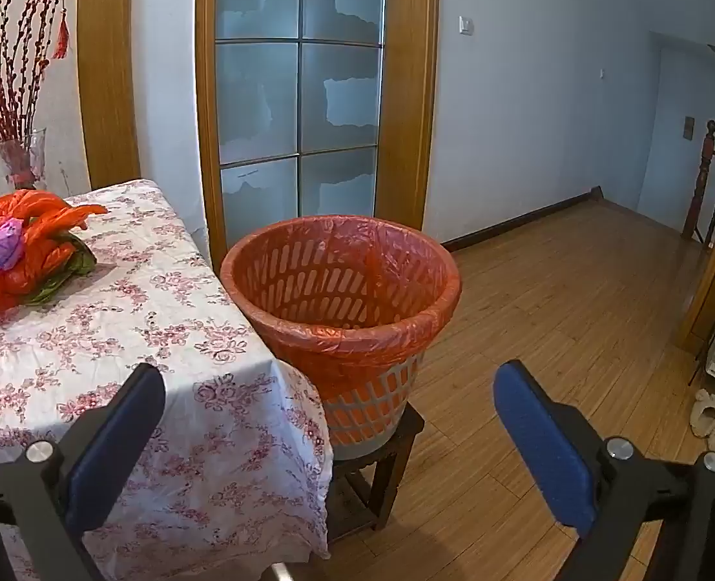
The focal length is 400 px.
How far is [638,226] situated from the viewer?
2927 mm

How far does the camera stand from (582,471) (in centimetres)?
6.8

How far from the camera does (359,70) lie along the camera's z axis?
5.343ft

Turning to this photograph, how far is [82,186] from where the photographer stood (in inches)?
36.28

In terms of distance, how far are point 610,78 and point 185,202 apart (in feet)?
11.88

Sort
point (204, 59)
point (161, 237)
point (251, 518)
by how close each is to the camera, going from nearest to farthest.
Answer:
point (251, 518) < point (161, 237) < point (204, 59)

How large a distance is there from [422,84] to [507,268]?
107.5 centimetres

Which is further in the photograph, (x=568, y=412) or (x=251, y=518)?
(x=251, y=518)

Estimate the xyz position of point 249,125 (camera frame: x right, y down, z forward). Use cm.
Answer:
(-43.1, -66.2, 146.0)

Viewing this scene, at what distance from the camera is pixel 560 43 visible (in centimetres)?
201.7

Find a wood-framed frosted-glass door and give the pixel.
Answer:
[299,42]

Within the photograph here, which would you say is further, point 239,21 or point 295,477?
point 239,21

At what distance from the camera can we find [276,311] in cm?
57.0

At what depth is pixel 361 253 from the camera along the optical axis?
23.21 inches

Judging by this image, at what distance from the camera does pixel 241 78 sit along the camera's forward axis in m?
1.34

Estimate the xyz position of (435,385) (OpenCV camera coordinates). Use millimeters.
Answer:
(265, 326, 1313)

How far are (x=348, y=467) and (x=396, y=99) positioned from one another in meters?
1.61

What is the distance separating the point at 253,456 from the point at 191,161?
1035mm
